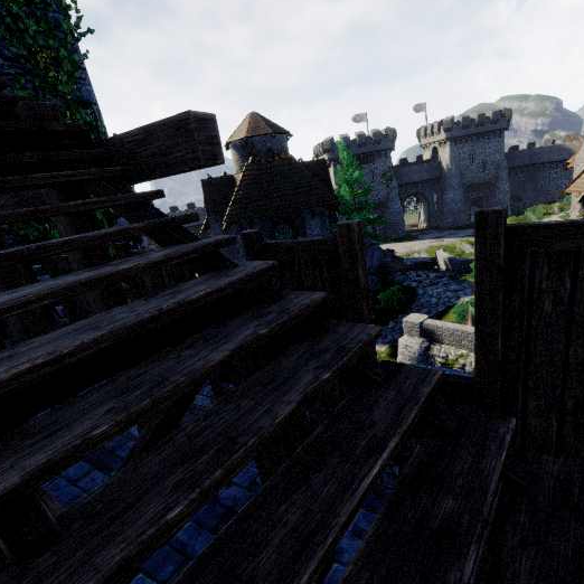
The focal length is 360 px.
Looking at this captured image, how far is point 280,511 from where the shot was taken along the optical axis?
117 centimetres

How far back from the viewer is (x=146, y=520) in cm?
99

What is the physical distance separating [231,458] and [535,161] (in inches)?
3066

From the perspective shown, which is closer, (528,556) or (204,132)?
(528,556)

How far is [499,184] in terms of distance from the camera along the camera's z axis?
202 ft

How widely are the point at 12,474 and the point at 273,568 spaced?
791 millimetres

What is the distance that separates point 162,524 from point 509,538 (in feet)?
4.15

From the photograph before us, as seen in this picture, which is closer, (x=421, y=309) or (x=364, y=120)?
(x=421, y=309)

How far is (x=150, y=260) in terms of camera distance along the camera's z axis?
6.58 feet

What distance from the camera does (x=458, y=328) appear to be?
16370mm

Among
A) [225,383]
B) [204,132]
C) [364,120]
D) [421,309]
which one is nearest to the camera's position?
[204,132]

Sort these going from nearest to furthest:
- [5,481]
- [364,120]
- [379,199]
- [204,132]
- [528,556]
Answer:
[5,481] < [528,556] < [204,132] < [379,199] < [364,120]

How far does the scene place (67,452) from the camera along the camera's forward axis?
3.60 feet

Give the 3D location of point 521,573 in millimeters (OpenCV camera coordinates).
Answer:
(807, 985, 1150)

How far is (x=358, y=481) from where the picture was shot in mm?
1226

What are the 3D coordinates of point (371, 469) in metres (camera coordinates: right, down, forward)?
(0.30, 0.65, 1.27)

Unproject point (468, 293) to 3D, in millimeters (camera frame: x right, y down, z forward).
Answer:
(10293, 111, 20316)

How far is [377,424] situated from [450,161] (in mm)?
68380

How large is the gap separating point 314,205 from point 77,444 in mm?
22452

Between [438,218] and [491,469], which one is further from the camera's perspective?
[438,218]

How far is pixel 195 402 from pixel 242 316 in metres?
3.23

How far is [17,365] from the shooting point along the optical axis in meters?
1.31

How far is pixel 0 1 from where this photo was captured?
23.1 ft
